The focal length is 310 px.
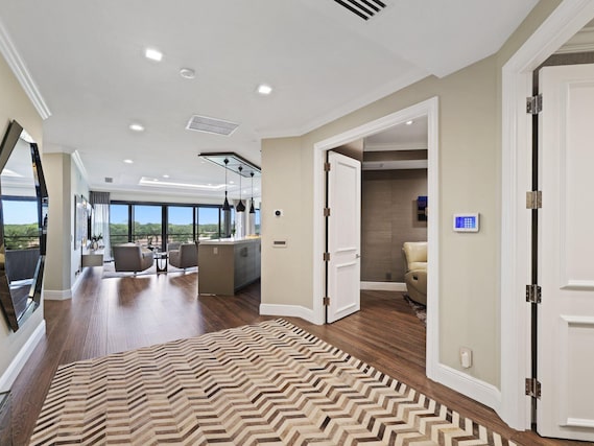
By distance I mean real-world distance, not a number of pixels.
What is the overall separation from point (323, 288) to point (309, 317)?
1.45 feet

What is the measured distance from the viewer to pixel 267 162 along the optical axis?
14.3ft

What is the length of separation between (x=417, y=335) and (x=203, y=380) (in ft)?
7.68

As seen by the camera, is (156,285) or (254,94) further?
(156,285)

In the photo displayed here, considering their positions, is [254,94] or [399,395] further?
[254,94]

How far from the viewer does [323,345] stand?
325 centimetres

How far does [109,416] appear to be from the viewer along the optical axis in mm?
2070

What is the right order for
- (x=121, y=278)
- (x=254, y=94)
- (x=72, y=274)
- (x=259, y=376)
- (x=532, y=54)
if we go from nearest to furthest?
(x=532, y=54)
(x=259, y=376)
(x=254, y=94)
(x=72, y=274)
(x=121, y=278)

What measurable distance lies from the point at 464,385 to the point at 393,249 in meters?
3.80

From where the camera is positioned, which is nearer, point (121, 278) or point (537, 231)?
point (537, 231)

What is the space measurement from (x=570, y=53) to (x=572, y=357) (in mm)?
1786

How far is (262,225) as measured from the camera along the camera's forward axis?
14.5 feet

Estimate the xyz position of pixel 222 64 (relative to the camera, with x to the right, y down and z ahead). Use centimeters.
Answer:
(-60, -129, 253)

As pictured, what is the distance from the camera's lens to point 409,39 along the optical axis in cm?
190

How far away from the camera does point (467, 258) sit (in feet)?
7.32

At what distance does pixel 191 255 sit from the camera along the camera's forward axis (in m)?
8.39

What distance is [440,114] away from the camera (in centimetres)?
240

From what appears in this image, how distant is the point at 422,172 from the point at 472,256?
400 cm

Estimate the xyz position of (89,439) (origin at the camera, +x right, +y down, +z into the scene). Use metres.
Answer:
(-1.20, 1.26, 1.84)

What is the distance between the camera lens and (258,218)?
567 inches

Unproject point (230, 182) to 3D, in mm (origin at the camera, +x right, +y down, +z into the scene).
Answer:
(-2021, -1240, 9503)

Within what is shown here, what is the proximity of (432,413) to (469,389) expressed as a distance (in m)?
0.38

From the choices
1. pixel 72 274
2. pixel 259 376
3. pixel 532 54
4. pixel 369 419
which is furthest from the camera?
pixel 72 274
